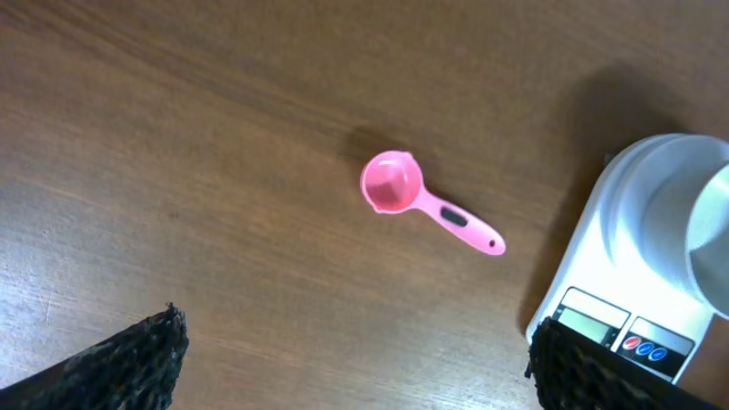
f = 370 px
- Up or down in my own frame, to aim at the blue MODE button located at [658, 353]?
[A] up
[B] down
- B
- Need the left-right offset of the scoop wrt the fingertips.
[A] right by 2.4 cm
[B] left by 2.4 cm
- A
- gripper pushed 34 cm where it points... still short of the scale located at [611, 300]?
[A] Yes
[B] No
- B
- Which way must you shift to be aligned with the scale: left or right?
[A] right
[B] left
- A
